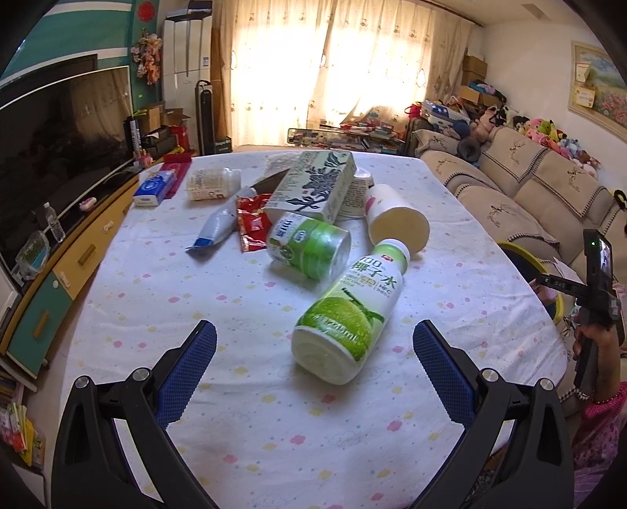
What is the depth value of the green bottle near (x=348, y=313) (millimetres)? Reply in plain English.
The estimated depth of the green bottle near (x=348, y=313) from the camera is 148 mm.
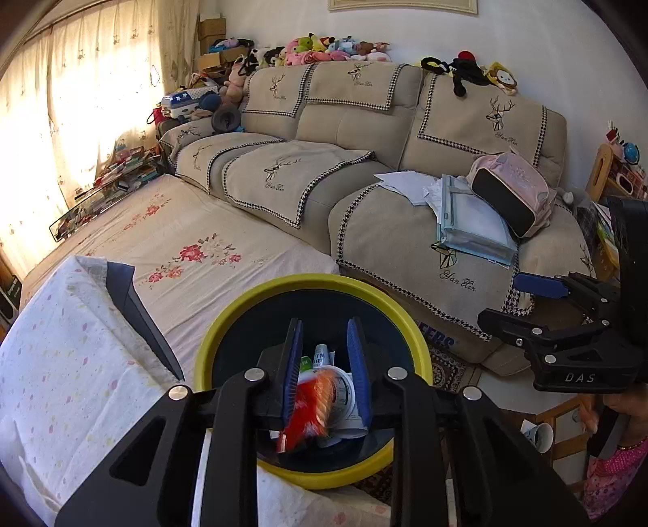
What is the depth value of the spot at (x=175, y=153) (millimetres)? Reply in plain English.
The estimated depth of the spot at (x=175, y=153) from the camera is 1518 mm.
